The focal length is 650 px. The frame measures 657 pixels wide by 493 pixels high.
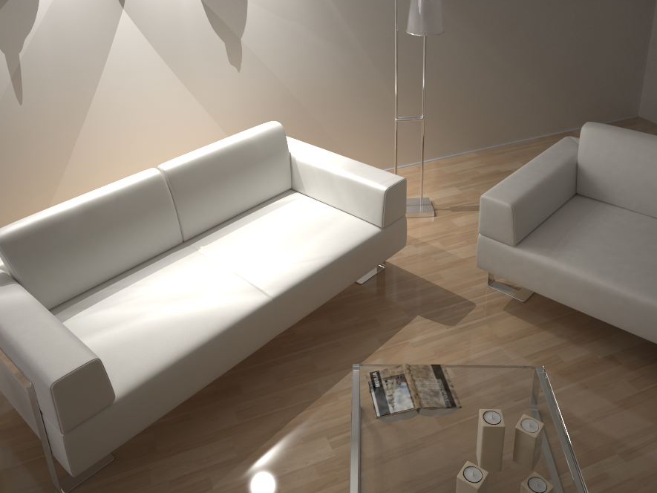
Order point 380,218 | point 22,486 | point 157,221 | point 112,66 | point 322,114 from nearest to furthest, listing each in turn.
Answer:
1. point 22,486
2. point 157,221
3. point 380,218
4. point 112,66
5. point 322,114

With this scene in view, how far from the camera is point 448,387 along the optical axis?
237cm

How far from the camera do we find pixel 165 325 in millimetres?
2523

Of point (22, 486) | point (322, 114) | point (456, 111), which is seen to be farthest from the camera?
point (456, 111)

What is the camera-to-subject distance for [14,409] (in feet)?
9.05

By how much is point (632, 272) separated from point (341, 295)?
1321 millimetres

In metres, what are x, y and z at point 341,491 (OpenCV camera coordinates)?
(0.05, 0.82, 2.39)

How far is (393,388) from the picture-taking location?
2.37 m

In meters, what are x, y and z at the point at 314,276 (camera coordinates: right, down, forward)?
(-0.06, 0.12, 2.81)

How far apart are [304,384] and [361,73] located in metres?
2.05

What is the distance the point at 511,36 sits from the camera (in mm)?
4290

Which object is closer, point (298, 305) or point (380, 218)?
point (298, 305)

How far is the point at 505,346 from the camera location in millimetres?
2959

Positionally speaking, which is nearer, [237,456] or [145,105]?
[237,456]

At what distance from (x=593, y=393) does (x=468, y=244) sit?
1.13m

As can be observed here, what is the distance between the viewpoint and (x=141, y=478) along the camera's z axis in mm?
2469

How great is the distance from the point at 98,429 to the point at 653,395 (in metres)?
2.07

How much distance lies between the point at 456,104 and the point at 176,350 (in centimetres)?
278

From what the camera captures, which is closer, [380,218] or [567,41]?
[380,218]

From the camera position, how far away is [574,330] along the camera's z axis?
3030 millimetres

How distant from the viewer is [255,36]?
143 inches

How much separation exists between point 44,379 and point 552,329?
2.11 metres

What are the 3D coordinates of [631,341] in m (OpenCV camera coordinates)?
(1.32, 0.40, 2.96)
